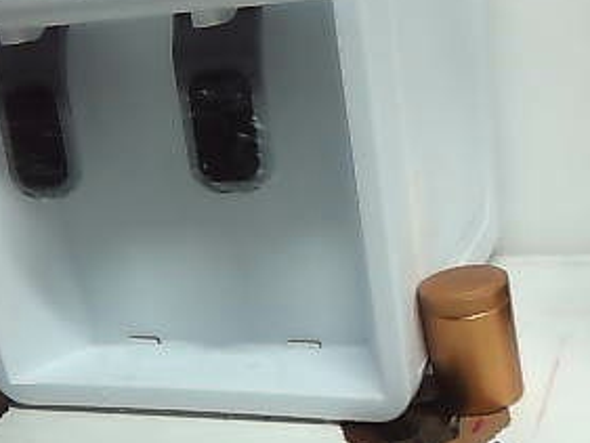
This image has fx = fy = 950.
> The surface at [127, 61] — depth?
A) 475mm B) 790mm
A
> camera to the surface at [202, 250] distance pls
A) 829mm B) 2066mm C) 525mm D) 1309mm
C
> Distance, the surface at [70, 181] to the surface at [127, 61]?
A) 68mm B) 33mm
A
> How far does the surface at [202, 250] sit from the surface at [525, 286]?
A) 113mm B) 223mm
B
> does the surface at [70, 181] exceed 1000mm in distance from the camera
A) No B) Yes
A
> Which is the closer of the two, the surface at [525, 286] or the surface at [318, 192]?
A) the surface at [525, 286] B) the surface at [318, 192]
B
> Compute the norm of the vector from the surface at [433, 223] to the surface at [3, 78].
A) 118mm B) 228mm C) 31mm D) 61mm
B
